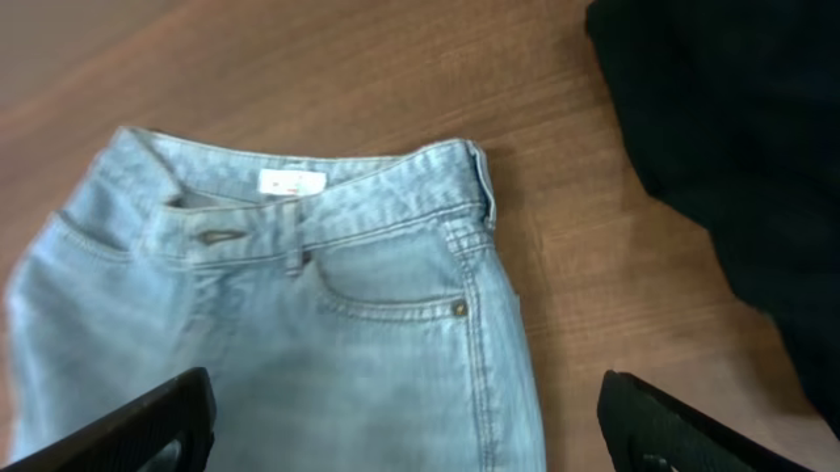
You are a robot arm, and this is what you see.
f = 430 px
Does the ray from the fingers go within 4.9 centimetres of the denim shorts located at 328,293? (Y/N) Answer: N
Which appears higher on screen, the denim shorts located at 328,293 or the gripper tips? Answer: the denim shorts located at 328,293
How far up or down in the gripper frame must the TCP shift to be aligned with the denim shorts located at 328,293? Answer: down by 7.4 centimetres
